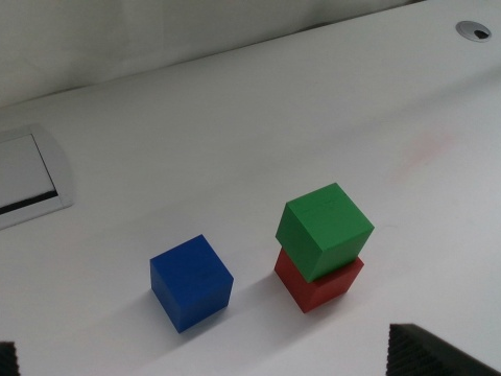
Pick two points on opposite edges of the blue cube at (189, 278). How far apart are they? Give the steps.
True size: about 6.5 cm
Endpoints: (172, 248), (210, 315)
Size in the image = sqrt((210 - 172)^2 + (315 - 248)^2) = 77 px
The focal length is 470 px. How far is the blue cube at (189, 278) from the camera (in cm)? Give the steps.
Distance from the camera = focal length * true size / size in the image = 470 * 6.5 / 77 = 39.7 cm
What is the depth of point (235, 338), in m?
0.39
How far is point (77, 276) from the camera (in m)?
0.42
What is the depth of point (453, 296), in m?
0.41
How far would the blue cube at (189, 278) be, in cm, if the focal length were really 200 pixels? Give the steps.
Distance from the camera = focal length * true size / size in the image = 200 * 6.5 / 77 = 16.9 cm
